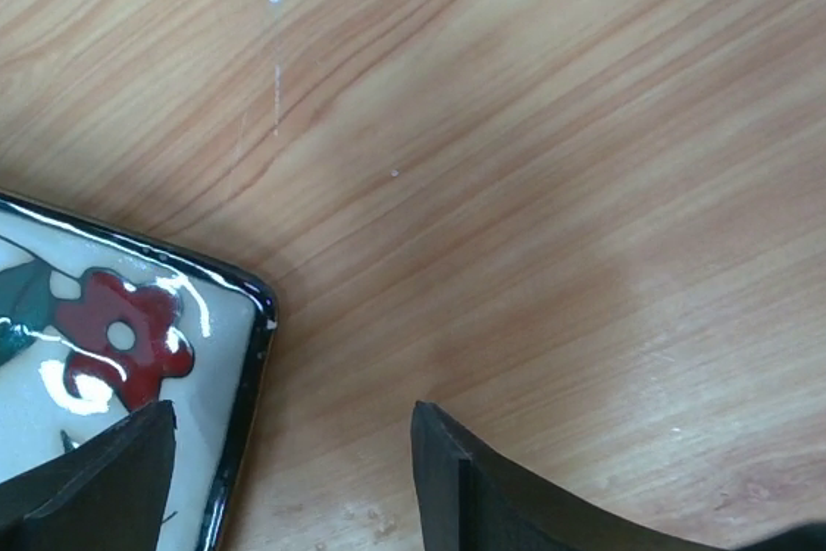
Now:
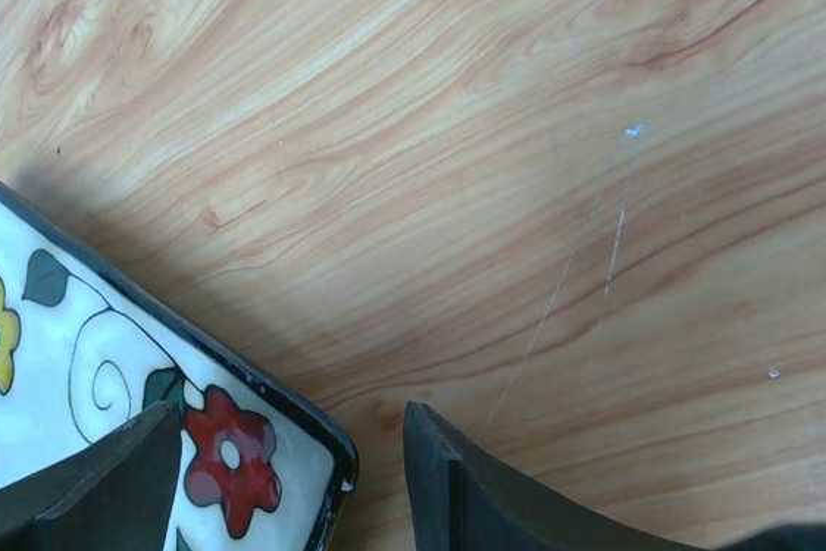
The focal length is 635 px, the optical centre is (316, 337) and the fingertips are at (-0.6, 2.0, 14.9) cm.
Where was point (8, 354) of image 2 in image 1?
out of view
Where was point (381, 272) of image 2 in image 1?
[101, 149]
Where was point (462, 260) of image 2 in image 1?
[164, 129]
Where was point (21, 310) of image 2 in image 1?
out of view
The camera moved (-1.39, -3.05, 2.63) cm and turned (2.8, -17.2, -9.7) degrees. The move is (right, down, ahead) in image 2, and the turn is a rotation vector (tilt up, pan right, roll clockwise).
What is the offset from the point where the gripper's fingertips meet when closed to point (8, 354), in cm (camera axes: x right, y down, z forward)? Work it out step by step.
Match in image 1: out of view, so can't triangulate
Depth by eye: about 23.5 cm
Right of the camera = (x - centre x) * depth / focal length = (8 - 316) * 23.5 / 635 = -11.4 cm
Down from the camera = (y - centre y) * depth / focal length = (354 - 337) * 23.5 / 635 = 0.6 cm
Offset = (right, down, depth) - fingertips = (-11.4, 0.6, 23.5) - (-0.6, 2.0, 14.9) = (-10.8, -1.4, 8.6) cm
Is that point where the fingertips would close? no
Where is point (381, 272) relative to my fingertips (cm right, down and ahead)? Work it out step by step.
Match in image 1: (101, 149)
Lens distortion: small
With the camera's turn undone = (101, 149) rotated by (-2.8, 17.2, 9.7) degrees = (330, 174)
Shift in y = 174 - 272 = -98 px
Pixels from centre = 174 - 337 = -163 px
Depth = (focal length * move down - pixels from centre * move ahead) / shift = (635 * (-3.05) - (-163) * 2.63) / (-98) = (-1936.75 - (-428.69)) / (-98) = -1508.06 / (-98) = 15.4 cm
Right of the camera = (x - centre x) * depth / focal length = (381 - 316) * 15.4 / 635 = 1.6 cm
Down from the camera = (y - centre y) * depth / focal length = (272 - 337) * 15.4 / 635 = -1.6 cm
Offset = (right, down, depth) - fingertips = (1.6, -1.6, 15.4) - (-0.6, 2.0, 14.9) = (2.2, -3.6, 0.5) cm
Is that point where the fingertips would close? no
